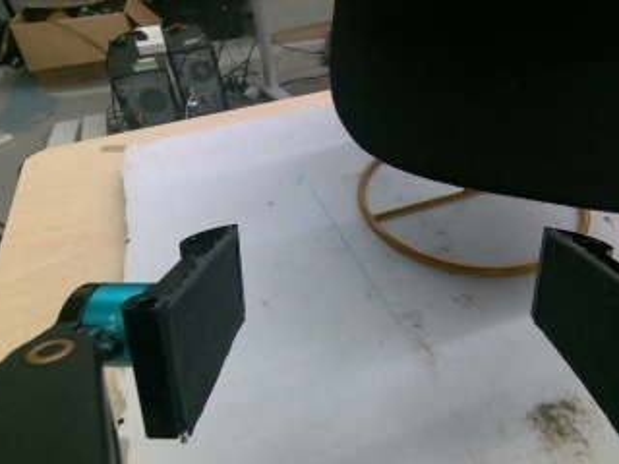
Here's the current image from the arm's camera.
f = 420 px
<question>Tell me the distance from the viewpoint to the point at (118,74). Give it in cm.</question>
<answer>It's roughly 130.4 cm from the lens.</answer>
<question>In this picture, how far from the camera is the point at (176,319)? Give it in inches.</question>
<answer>The point at (176,319) sits about 2.8 in away.</answer>
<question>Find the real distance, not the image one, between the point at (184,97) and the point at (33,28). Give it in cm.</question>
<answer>Just about 109.9 cm.</answer>
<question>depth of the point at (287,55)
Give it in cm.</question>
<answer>I'd say 236.1 cm.</answer>
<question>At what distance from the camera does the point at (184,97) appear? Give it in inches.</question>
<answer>Roughly 60.4 in from the viewpoint.</answer>
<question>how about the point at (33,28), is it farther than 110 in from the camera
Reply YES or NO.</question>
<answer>NO</answer>
